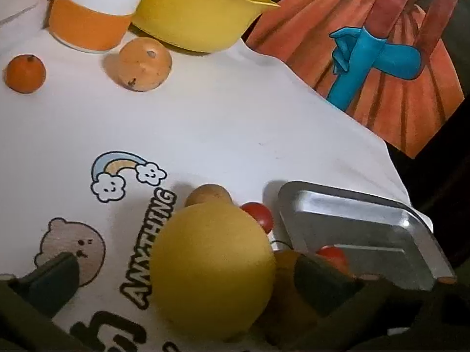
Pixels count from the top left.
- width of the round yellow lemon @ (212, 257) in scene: 5.4cm.
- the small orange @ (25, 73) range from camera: 22.1cm.
